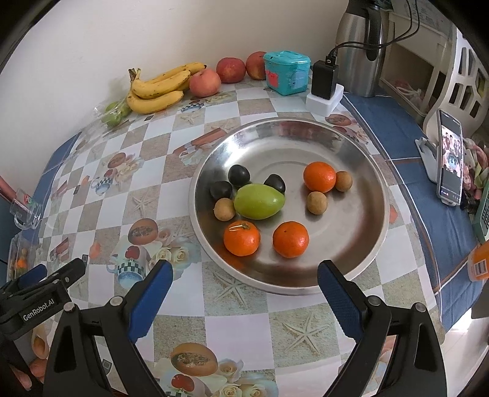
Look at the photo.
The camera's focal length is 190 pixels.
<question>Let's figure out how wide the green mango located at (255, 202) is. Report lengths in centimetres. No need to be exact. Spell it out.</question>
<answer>five centimetres</answer>
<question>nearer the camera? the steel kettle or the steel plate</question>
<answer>the steel plate</answer>
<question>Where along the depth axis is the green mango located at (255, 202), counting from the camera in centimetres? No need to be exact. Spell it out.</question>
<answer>nineteen centimetres</answer>
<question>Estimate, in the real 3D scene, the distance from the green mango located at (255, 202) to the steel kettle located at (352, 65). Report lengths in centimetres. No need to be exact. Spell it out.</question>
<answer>forty-three centimetres</answer>
